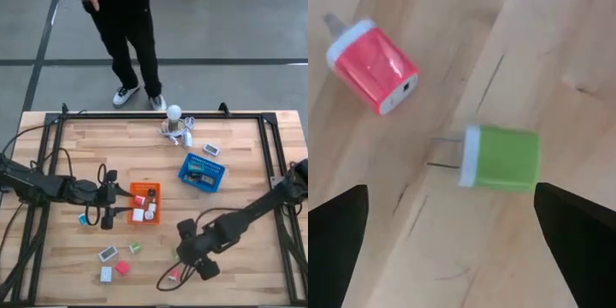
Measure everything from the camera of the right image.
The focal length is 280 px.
[INFO] tool-frame planar gripper move to the small green plastic charger plug seen at [499, 157]: 2.0 centimetres right, then 0.8 centimetres up
[INFO] approach-axis distance from fingertips to the small green plastic charger plug seen at [499, 157]: 2.3 centimetres
